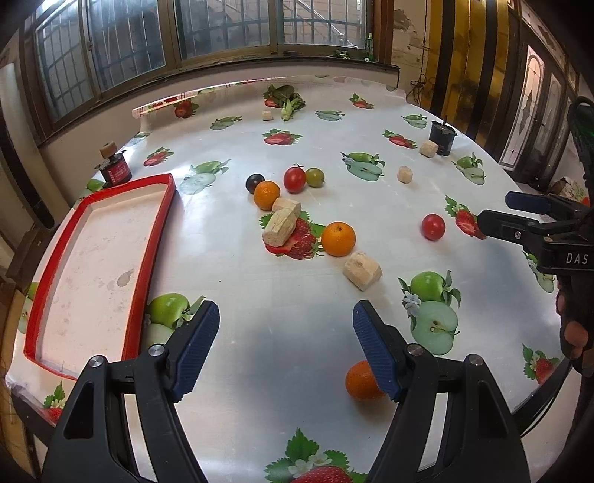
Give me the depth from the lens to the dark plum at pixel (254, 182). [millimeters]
The dark plum at pixel (254, 182) lies at roughly 291 millimeters from the camera.
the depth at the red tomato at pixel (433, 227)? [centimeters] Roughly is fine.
The estimated depth of the red tomato at pixel (433, 227) from the camera is 23 centimeters.
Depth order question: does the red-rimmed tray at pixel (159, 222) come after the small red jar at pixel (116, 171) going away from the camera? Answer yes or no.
no
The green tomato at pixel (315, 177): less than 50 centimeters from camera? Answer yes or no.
yes
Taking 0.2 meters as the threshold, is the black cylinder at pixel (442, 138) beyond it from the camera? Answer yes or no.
yes
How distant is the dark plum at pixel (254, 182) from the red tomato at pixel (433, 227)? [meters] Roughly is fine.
The red tomato at pixel (433, 227) and the dark plum at pixel (254, 182) are 0.23 meters apart.
